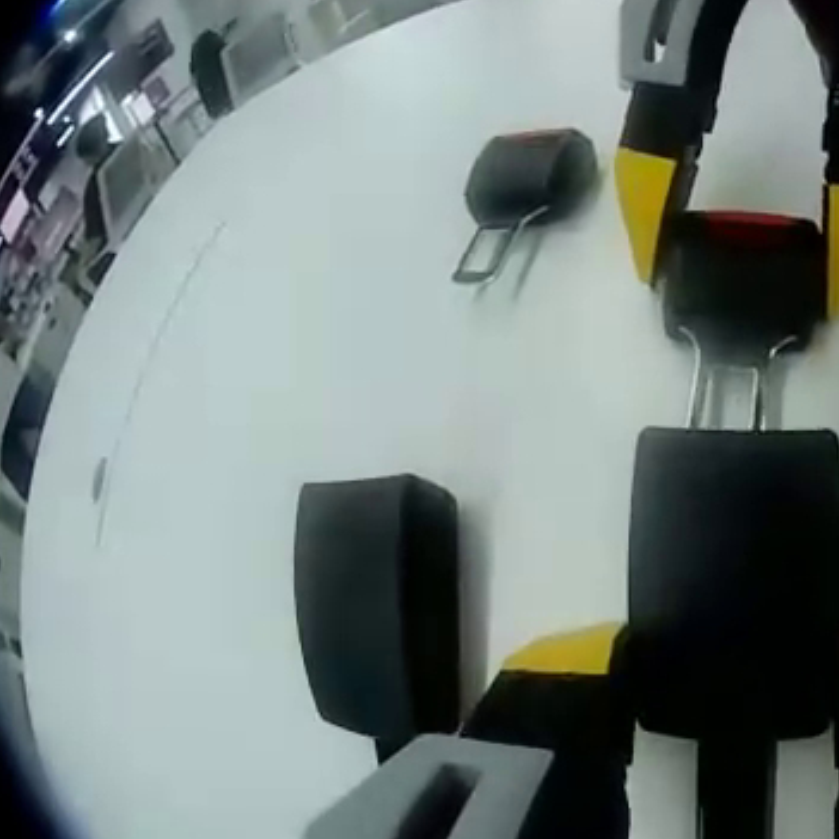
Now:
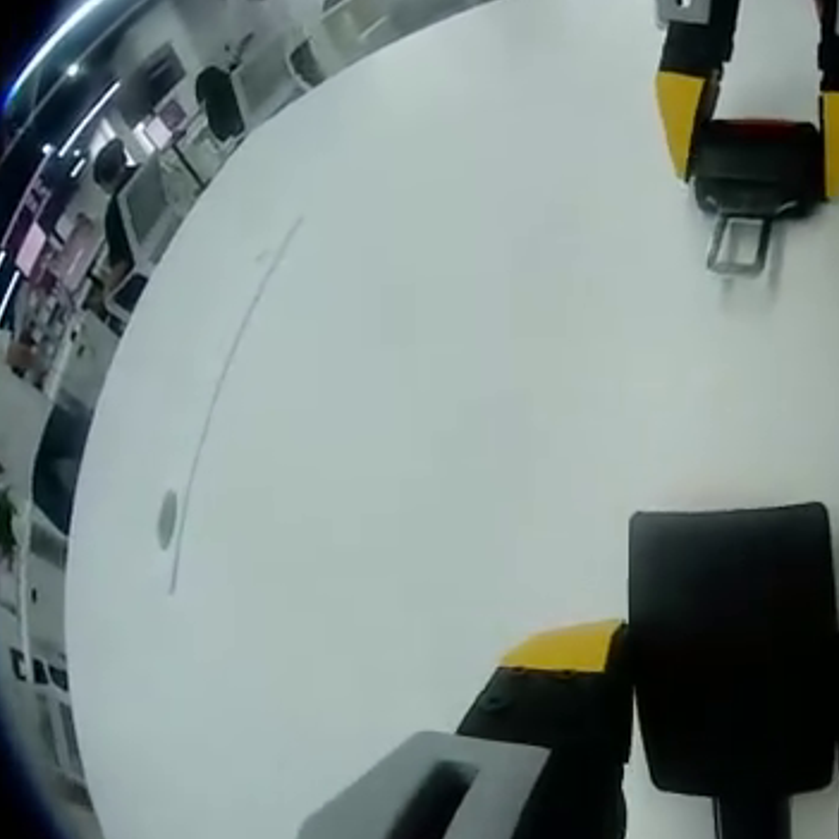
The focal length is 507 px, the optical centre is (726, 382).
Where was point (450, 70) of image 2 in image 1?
[359, 82]
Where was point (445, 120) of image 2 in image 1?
[335, 132]
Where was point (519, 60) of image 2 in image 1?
[409, 75]
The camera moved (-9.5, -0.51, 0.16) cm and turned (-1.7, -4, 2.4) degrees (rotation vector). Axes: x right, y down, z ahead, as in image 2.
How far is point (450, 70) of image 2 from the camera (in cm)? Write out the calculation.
Same point in image 1: (359, 82)
Lens distortion: too large to triangulate
Depth by eye ≈ 34.1 cm
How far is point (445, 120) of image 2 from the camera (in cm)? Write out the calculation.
Same point in image 1: (335, 132)
Lens distortion: too large to triangulate
Depth by eye ≈ 28.6 cm
